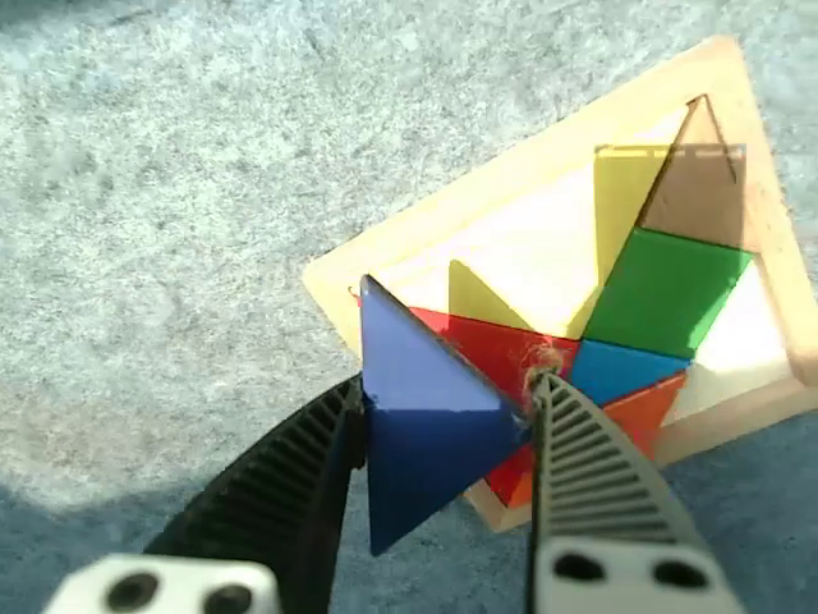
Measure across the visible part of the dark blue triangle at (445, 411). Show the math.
True span: about 3.1 cm
Endpoints: (369, 415), (518, 408)
Span in the image = sqrt((518 - 369)^2 + (415 - 408)^2) = 149 px
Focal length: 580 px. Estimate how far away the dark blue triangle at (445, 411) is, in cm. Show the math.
Distance = focal length * true span / span in the image = 580 * 3.1 / 149 = 12.1 cm
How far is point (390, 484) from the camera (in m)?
0.124
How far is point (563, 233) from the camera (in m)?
0.154
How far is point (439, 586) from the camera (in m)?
0.235
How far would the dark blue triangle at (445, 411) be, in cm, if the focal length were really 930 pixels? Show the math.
Distance = focal length * true span / span in the image = 930 * 3.1 / 149 = 19.3 cm
